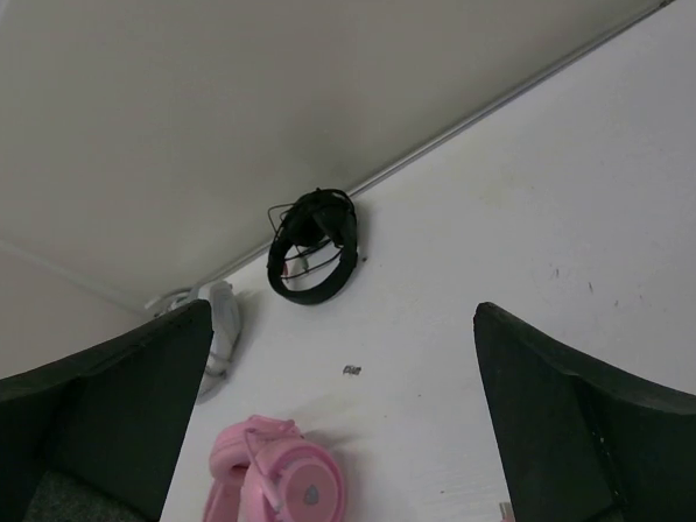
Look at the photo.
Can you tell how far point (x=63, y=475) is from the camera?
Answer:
Depth: 78 millimetres.
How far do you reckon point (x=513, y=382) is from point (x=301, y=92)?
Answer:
The distance is about 625 millimetres.
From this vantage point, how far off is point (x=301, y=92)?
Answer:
It's about 662 millimetres away.
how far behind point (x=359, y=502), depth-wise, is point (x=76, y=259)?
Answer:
Just about 499 millimetres.
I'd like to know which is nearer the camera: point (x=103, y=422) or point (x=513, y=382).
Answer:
That's point (x=103, y=422).
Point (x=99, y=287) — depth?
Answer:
Around 1025 millimetres.
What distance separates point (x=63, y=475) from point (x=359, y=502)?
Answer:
~439 millimetres
